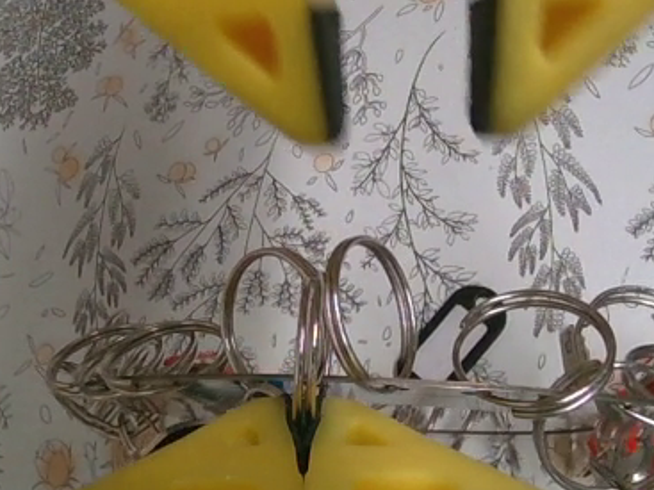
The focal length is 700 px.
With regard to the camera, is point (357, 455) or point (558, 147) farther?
point (558, 147)

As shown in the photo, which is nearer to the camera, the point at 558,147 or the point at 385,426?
the point at 385,426

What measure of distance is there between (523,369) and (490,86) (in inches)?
7.95

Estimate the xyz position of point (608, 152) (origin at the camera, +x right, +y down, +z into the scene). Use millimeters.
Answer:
(107, -36, 267)

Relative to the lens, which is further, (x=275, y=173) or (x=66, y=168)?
(x=66, y=168)

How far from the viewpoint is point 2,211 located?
0.335 meters

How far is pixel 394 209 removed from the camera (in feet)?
0.926

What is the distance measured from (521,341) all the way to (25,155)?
25.1 cm

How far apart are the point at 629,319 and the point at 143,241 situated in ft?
0.651

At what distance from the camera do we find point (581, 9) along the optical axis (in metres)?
0.061

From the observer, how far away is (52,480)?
285 mm

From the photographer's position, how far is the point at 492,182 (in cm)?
27.5

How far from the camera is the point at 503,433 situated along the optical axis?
24.6 cm

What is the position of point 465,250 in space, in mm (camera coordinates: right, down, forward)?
(53, 2, 270)

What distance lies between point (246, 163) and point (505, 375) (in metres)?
0.139

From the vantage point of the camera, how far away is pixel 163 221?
30.9 centimetres

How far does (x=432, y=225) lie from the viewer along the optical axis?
0.276 meters
